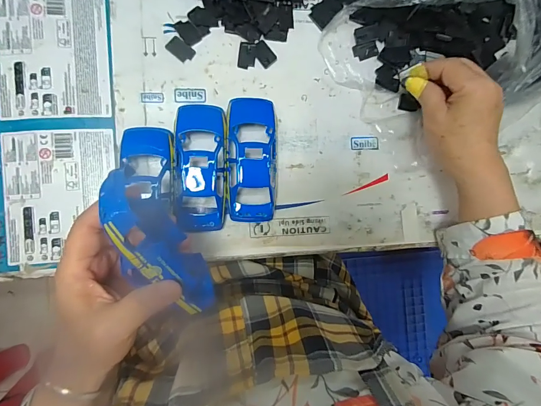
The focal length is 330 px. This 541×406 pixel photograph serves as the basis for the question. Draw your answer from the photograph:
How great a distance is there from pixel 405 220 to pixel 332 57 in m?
0.206

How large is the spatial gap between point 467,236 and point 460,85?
5.59 inches

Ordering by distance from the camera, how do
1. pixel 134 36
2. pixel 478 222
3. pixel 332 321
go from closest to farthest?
1. pixel 332 321
2. pixel 478 222
3. pixel 134 36

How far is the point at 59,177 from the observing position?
33.8 centimetres

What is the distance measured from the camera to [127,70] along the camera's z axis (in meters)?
0.350

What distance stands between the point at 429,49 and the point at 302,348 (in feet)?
1.149

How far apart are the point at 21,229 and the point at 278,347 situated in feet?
0.940

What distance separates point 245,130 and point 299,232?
0.129 meters

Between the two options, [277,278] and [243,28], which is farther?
[277,278]

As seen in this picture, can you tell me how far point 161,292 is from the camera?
8.67 inches

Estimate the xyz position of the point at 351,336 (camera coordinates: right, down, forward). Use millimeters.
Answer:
(61, 101, 252)

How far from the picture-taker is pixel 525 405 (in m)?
0.202

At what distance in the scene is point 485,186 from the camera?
30.1 cm

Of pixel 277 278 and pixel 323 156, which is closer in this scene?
pixel 323 156

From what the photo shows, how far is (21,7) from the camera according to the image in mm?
337

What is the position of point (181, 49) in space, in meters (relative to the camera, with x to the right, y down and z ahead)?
(-0.095, -0.164, 0.356)

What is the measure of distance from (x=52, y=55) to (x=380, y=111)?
35.5 centimetres

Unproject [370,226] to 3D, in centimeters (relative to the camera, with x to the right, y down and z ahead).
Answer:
(11.6, 2.8, 38.4)

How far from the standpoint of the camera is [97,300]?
22.4cm

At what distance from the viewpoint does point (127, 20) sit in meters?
0.351

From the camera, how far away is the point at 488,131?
303 mm

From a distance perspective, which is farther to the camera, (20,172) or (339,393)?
(20,172)

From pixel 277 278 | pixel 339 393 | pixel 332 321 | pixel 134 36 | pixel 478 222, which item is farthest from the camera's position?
pixel 277 278
